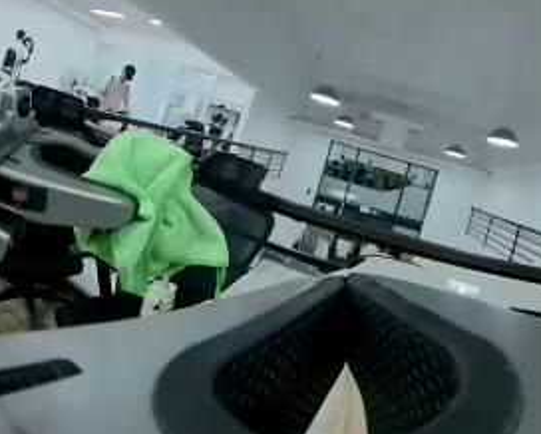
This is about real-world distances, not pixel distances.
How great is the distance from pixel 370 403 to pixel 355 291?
1.67 inches

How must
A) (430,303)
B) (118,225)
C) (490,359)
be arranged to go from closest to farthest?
(490,359)
(430,303)
(118,225)

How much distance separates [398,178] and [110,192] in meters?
7.665

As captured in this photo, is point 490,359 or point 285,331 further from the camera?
point 285,331

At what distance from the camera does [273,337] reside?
80 mm

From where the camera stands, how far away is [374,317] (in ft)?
0.304

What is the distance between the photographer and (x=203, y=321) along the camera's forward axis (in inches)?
3.35

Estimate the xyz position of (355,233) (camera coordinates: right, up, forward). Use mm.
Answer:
(388, -89, 1396)

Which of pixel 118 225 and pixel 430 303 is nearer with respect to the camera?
pixel 430 303

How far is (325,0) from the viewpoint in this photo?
309.7 centimetres

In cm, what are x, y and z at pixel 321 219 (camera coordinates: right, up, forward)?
(23.8, -1.8, 144.6)

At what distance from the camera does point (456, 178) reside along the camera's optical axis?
656.8cm

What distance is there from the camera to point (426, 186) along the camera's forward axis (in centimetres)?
691.9

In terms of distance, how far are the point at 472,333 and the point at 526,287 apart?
1.681 metres

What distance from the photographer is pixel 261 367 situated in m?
0.080

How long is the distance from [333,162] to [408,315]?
24.818 ft

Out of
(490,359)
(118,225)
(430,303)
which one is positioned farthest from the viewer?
(118,225)

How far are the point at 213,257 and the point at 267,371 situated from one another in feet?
0.644

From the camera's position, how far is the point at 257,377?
0.259 feet

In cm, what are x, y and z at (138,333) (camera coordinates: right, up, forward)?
(-3.4, -3.1, 8.0)

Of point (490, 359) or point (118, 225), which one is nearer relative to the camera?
point (490, 359)

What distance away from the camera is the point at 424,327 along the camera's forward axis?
0.237 ft

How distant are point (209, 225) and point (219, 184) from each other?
1.158m
